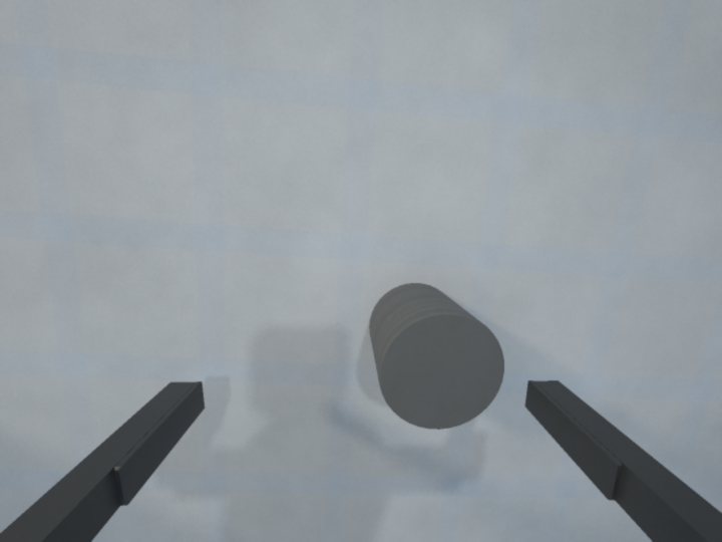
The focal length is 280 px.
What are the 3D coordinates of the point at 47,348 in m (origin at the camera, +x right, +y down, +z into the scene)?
(-0.136, 0.034, 0.123)

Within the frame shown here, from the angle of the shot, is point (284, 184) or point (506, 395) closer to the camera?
point (284, 184)

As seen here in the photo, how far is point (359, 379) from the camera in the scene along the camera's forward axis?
13.2cm

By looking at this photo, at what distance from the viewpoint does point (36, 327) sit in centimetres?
12.1

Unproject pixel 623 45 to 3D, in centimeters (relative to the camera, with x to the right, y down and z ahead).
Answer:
(10.4, -8.9, 11.1)

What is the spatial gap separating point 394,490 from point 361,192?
0.148 metres

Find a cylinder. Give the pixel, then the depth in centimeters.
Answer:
[433,357], 8.7 centimeters

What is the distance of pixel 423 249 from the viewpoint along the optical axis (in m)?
0.122

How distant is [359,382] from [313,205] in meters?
0.083

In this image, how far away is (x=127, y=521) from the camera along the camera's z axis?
0.460 ft

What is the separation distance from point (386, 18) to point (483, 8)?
0.037 meters

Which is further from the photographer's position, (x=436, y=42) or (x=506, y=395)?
(x=506, y=395)

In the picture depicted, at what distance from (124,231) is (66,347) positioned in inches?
2.34

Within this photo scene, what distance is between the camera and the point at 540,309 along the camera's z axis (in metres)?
0.130

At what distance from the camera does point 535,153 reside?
11.7cm

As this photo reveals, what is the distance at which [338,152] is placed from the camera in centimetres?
11.4

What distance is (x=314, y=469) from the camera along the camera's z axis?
5.50 inches
